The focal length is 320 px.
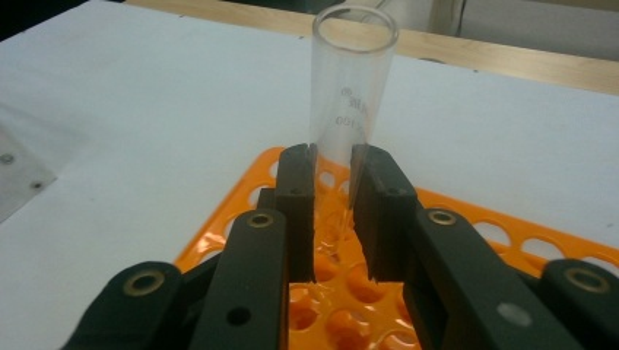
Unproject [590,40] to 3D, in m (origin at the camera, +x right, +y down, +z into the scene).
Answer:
(1.335, -0.639, 1.498)

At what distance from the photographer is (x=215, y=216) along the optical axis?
0.169 meters

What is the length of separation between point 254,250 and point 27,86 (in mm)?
446

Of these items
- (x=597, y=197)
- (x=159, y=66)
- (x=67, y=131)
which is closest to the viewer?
(x=597, y=197)

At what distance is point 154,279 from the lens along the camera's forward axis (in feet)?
0.198

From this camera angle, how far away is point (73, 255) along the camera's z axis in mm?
216

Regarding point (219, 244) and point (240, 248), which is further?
point (219, 244)

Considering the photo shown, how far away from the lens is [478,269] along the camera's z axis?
0.058 meters

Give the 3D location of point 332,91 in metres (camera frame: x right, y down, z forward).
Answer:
(0.005, -0.018, 0.067)

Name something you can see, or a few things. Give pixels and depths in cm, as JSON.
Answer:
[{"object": "tube", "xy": [354, 80], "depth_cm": 6.5}, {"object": "orange rack", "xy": [257, 171], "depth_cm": 18.8}]

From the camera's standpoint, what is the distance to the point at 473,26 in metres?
1.483

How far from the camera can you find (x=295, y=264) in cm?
8.2

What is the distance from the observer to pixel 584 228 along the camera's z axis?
0.198 m

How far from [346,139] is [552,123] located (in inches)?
10.61

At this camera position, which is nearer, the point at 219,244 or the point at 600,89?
the point at 219,244

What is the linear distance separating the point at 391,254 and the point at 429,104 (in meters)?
0.241

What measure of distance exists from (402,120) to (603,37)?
1.906 m

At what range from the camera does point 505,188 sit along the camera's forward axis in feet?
0.730
